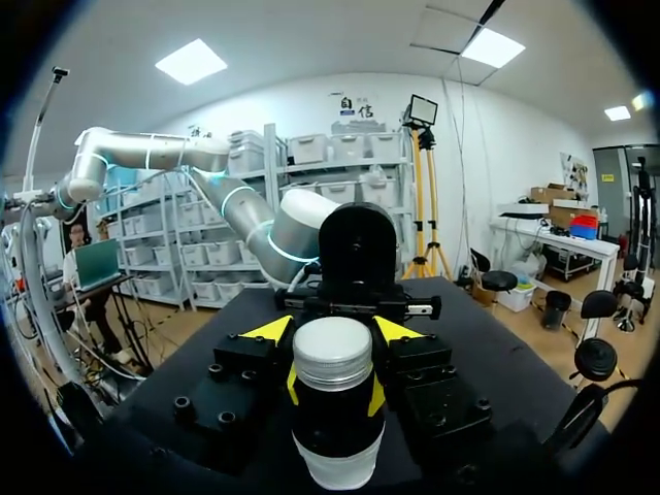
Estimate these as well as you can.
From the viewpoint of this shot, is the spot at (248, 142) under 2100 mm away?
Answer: yes
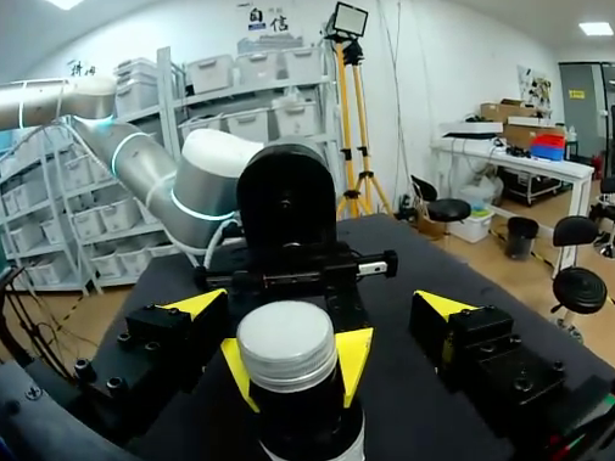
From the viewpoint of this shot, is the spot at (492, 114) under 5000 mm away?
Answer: yes
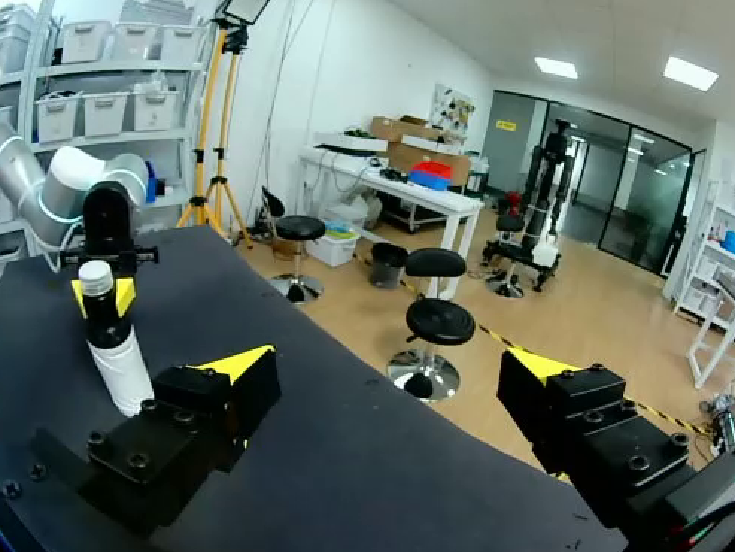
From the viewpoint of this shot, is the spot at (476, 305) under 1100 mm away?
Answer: no
